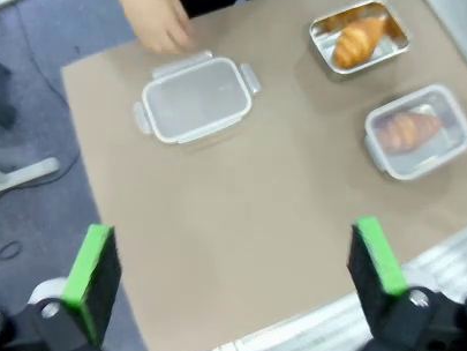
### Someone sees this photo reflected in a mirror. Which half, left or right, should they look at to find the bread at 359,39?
left

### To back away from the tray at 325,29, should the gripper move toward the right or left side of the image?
left

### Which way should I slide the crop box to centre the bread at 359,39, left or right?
right

